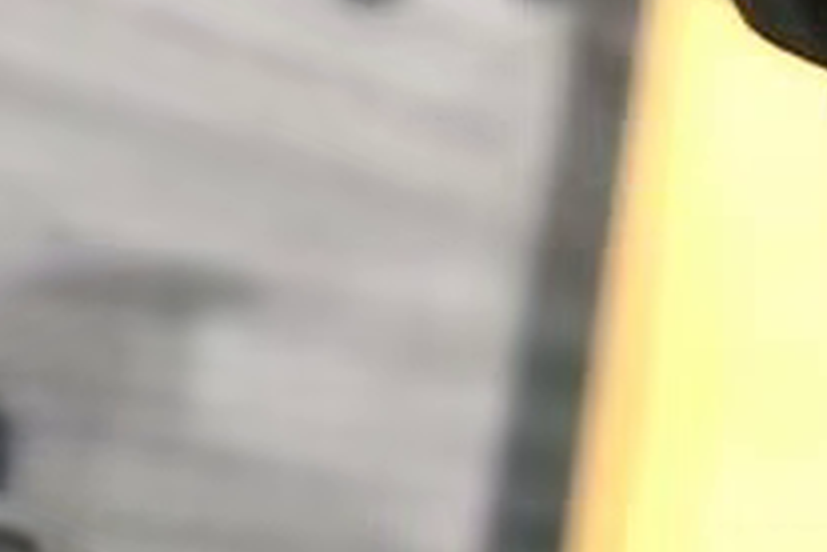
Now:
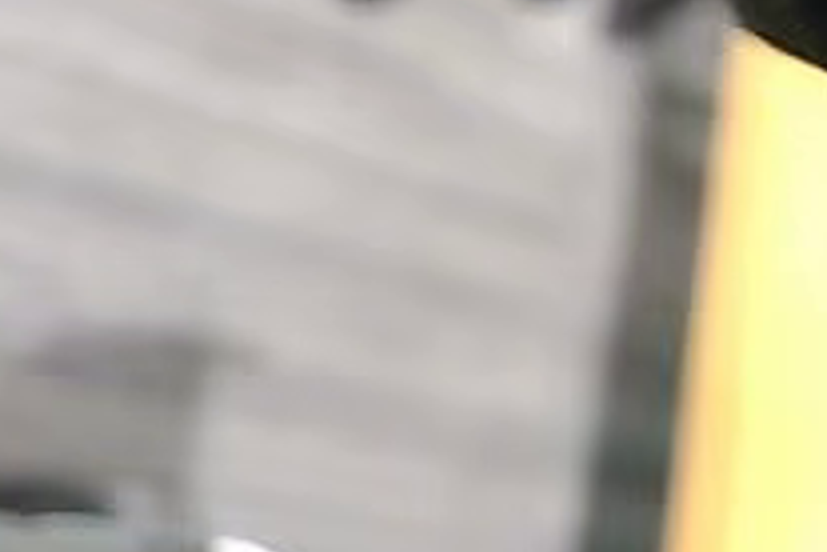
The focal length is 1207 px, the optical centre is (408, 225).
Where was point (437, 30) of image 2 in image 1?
out of view
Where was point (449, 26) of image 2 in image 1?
out of view
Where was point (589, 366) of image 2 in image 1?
[524, 268]
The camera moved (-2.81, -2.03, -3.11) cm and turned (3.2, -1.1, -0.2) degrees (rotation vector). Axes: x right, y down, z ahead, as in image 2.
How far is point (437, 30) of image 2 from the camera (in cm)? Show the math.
Match in image 1: out of view, so can't triangulate
Depth ≈ 71.2 cm
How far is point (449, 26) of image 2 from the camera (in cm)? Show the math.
Match in image 1: out of view, so can't triangulate
Depth ≈ 71.5 cm
